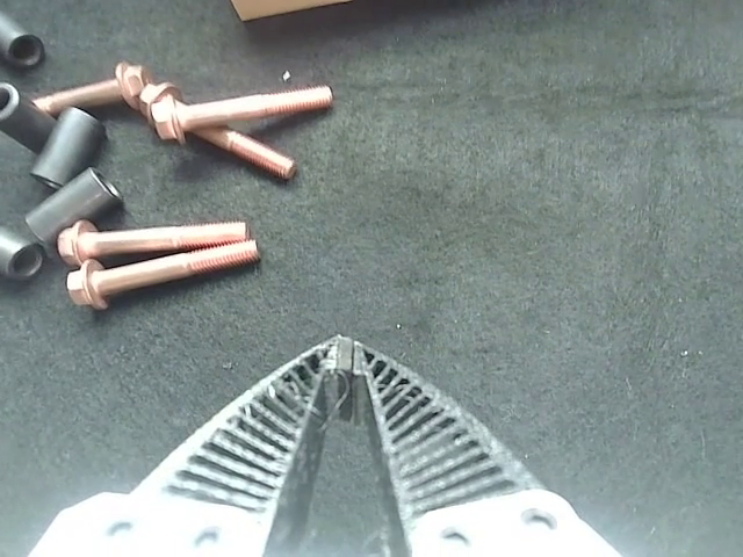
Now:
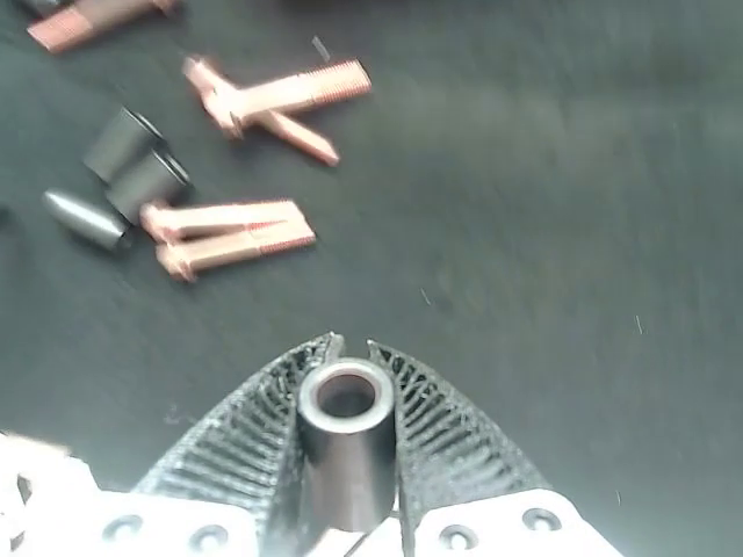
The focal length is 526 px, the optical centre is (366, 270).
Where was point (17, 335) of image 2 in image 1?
out of view
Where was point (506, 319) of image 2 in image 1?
[506, 346]
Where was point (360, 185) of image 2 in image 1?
[318, 198]
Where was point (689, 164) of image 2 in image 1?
[694, 157]
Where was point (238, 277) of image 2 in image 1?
[165, 309]
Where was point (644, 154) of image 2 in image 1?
[641, 150]
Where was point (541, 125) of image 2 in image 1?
[519, 129]
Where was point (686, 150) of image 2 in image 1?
[687, 143]
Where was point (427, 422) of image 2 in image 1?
on the gripper
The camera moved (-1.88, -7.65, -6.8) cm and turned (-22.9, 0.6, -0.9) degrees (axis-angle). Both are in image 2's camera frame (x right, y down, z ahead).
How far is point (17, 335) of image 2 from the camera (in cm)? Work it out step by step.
Match in image 1: out of view, so can't triangulate
Depth by eye ≈ 28.8 cm
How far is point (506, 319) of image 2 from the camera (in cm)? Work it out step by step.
Match in image 1: (506, 346)
Lens distortion: small
With the camera's turn undone = (506, 346) rotated by (22.9, -0.6, 0.9) degrees = (504, 135)
Parallax in y = 135 - 319 = -184 px
Pixels from centre = 135 - 270 = -135 px
Depth = (focal length * move down - pixels from centre * move ahead) / parallax = (526 * (-7.65) - (-135) * (-6.8)) / (-184) = (-4023.9 - 918) / (-184) = -4941.9 / (-184) = 26.9 cm
